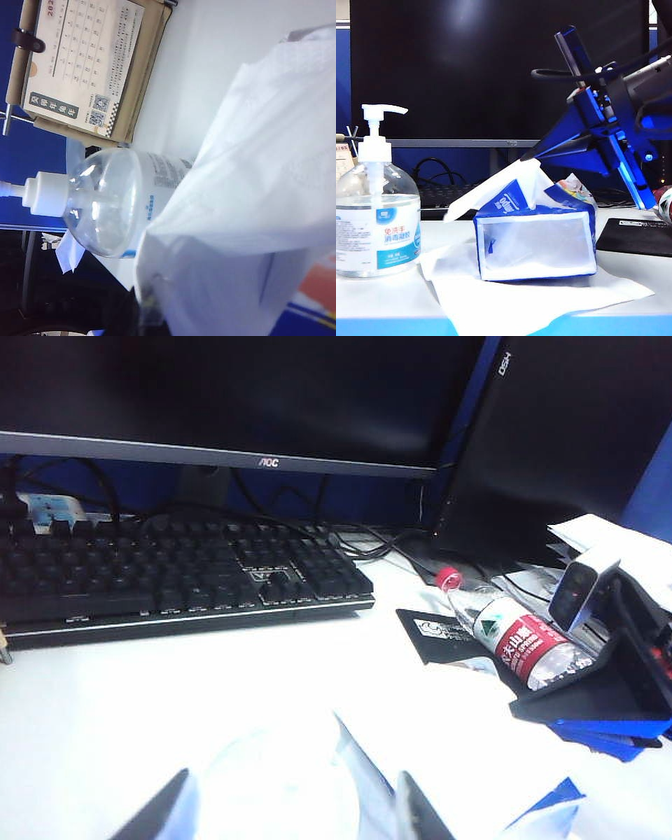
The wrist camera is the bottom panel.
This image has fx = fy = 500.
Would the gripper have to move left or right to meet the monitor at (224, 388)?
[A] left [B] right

[A] left

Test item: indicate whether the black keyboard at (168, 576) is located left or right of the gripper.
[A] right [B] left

[B] left

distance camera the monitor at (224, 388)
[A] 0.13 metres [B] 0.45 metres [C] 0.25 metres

[B] 0.45 metres

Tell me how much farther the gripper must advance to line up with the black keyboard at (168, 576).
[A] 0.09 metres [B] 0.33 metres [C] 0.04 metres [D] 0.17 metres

[B] 0.33 metres

